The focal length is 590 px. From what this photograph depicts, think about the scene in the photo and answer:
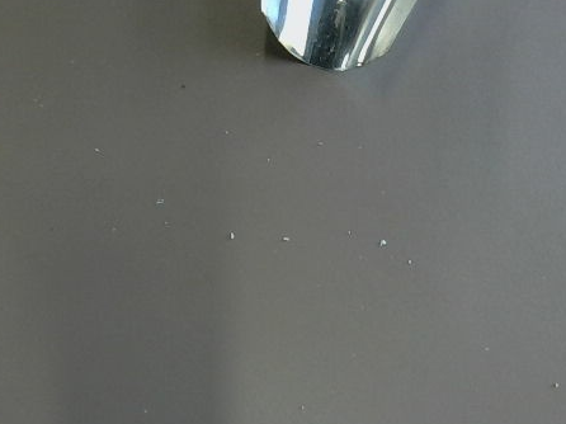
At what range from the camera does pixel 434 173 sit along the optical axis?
31.2cm

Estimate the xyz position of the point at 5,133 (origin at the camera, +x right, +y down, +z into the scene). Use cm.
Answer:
(-14.8, -4.2, 32.1)

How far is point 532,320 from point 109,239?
232 millimetres

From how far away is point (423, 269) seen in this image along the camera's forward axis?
0.313 meters

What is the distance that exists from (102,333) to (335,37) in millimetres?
199

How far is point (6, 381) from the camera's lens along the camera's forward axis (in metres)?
0.321

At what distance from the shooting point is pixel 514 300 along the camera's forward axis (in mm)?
311

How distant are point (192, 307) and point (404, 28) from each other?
0.188 m

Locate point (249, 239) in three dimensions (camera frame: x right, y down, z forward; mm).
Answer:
(-18, 15, 316)

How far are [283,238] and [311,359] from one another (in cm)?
6.8

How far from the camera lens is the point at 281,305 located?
1.036ft

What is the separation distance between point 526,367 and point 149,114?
244 mm

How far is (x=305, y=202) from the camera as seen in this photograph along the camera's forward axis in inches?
12.40

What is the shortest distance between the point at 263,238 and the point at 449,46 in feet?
0.468

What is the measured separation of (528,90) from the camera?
310 mm

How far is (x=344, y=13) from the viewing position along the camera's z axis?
0.297 meters

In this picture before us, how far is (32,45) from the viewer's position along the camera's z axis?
32.0 cm

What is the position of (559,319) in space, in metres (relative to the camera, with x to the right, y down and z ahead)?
(0.149, 0.058, 0.310)
